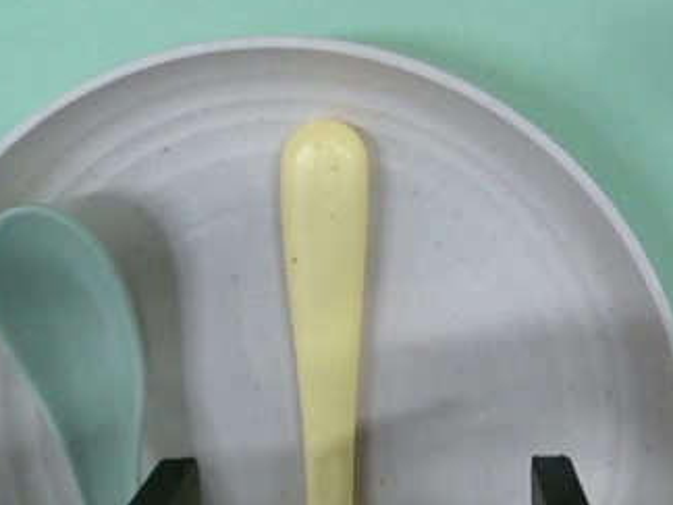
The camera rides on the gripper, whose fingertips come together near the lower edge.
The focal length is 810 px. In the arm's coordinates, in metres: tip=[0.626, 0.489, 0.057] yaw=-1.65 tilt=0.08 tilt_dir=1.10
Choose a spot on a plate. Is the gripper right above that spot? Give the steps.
Plate: at (476, 319)
Where the gripper would land: (390, 404)
Error right in the image: about 0.022 m
Error up in the image: about 0.023 m
Image right, in the arm's axes = (cos(yaw), sin(yaw)) = (cos(-1.65), sin(-1.65)) = (-0.079, -0.997)
Image up, in the arm's axes = (-sin(yaw), cos(yaw)) = (0.997, -0.079)
Move = error right * image right + error up * image up = 0.022 * (-0.079, -0.997) + 0.023 * (0.997, -0.079) = (0.021, -0.024) m
Target = tip + move = (0.626, 0.489) + (0.021, -0.024) = (0.647, 0.465) m
Distance to move = sqrt(0.021^2 + (-0.024)^2) = 0.032 m
Lined up (within 0.02 m)? 0.032 >= 0.02, so no
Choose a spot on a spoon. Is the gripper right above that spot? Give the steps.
Spoon: at (63, 319)
Where the gripper would land: (390, 404)
Error right in the image: about -0.079 m
Error up in the image: about 0.027 m
Image right, in the arm's axes = (cos(yaw), sin(yaw)) = (cos(-1.65), sin(-1.65)) = (-0.079, -0.997)
Image up, in the arm's axes = (-sin(yaw), cos(yaw)) = (0.997, -0.079)
Move = error right * image right + error up * image up = -0.079 * (-0.079, -0.997) + 0.027 * (0.997, -0.079) = (0.033, 0.077) m
Target = tip + move = (0.626, 0.489) + (0.033, 0.077) = (0.659, 0.566) m
Distance to move = sqrt(0.033^2 + 0.077^2) = 0.084 m
Lined up (within 0.02 m)? 0.084 >= 0.02, so no
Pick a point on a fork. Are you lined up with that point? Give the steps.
Fork: at (325, 319)
Where the gripper would land: (390, 404)
Error right in the image: about -0.015 m
Error up in the image: about 0.025 m
Image right, in the arm's axes = (cos(yaw), sin(yaw)) = (cos(-1.65), sin(-1.65)) = (-0.079, -0.997)
Image up, in the arm's axes = (-sin(yaw), cos(yaw)) = (0.997, -0.079)
Move = error right * image right + error up * image up = -0.015 * (-0.079, -0.997) + 0.025 * (0.997, -0.079) = (0.026, 0.013) m
Target = tip + move = (0.626, 0.489) + (0.026, 0.013) = (0.652, 0.502) m
Distance to move = sqrt(0.026^2 + 0.013^2) = 0.029 m
Lined up (within 0.02 m)? 0.029 >= 0.02, so no
